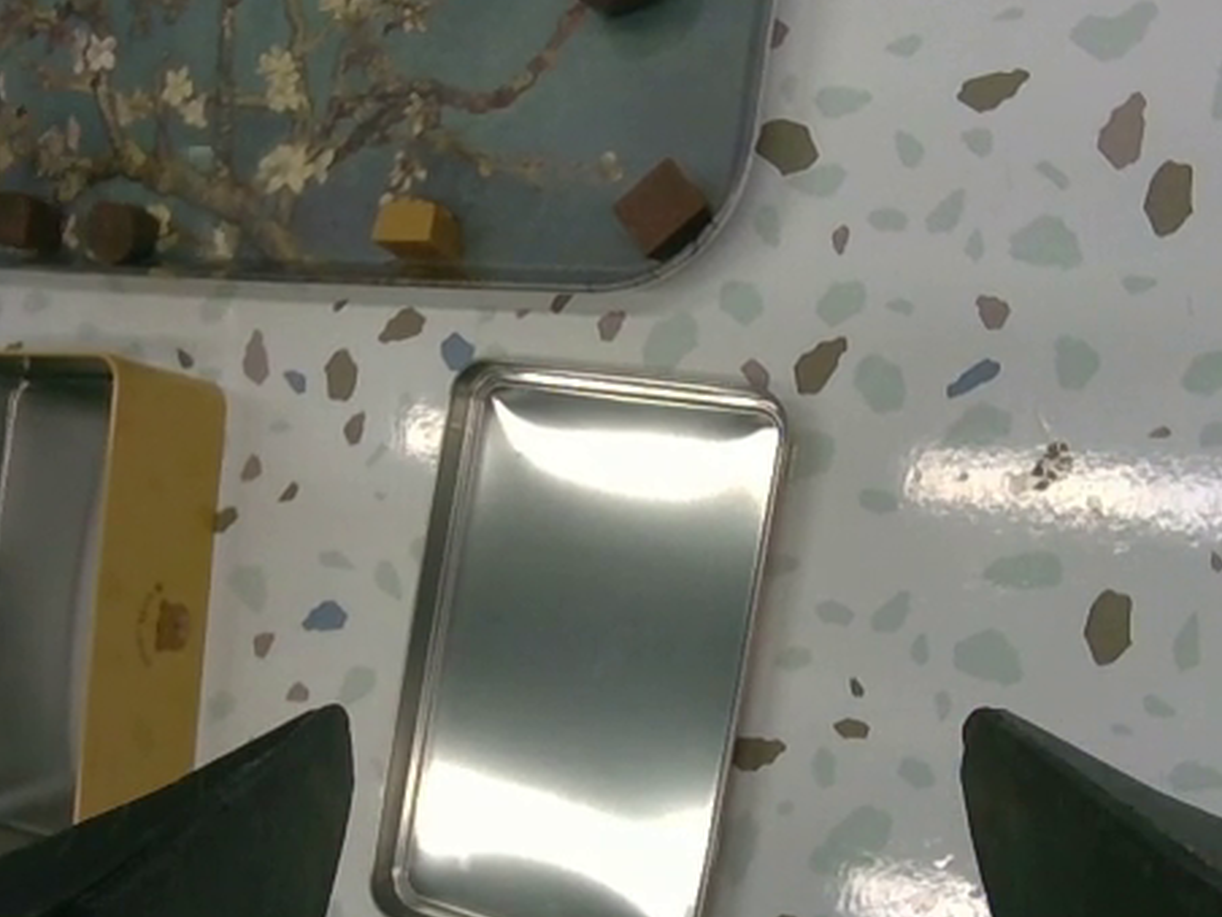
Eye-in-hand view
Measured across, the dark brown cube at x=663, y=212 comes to 2.4 centimetres.
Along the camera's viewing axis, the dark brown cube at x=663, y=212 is 32.0 centimetres out.
